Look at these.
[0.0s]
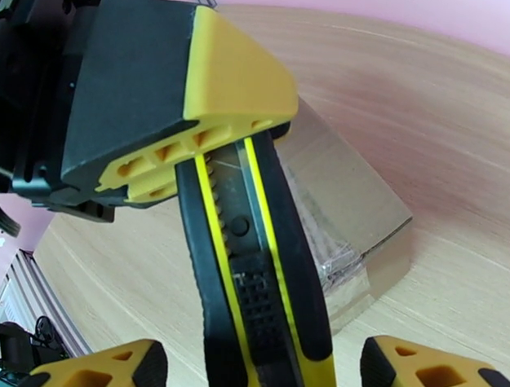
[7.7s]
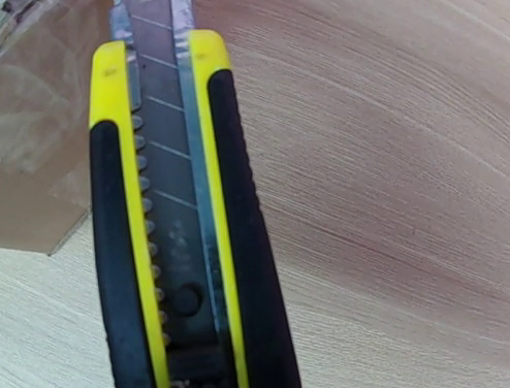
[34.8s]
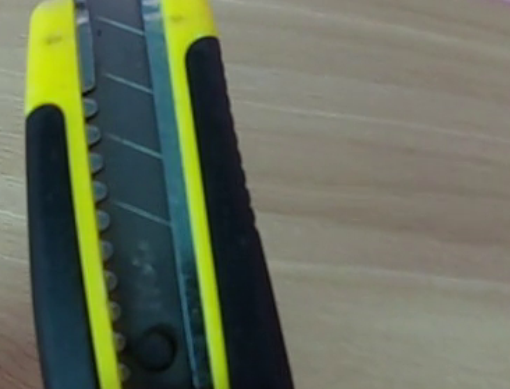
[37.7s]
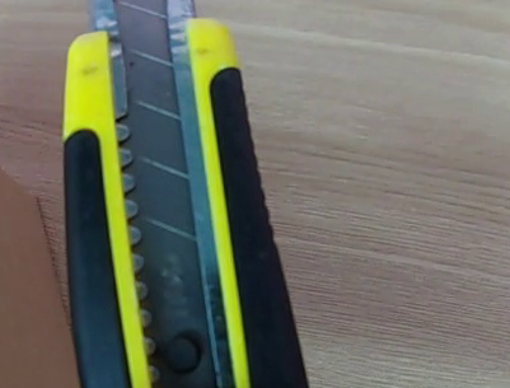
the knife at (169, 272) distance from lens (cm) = 7.6
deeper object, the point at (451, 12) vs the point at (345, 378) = point at (451, 12)
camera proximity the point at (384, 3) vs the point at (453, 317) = point at (453, 317)
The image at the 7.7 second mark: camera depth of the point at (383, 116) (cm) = 27.8
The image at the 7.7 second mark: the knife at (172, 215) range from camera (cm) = 7.9
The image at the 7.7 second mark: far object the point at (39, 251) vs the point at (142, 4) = point at (39, 251)
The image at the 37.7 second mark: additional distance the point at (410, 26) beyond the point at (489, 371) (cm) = 6.7
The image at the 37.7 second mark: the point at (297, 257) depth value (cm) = 24.3
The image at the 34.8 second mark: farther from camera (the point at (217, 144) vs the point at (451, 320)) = point at (451, 320)
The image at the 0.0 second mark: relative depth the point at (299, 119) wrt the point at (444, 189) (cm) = -9.3
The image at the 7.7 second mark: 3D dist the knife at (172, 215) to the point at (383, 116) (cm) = 23.0
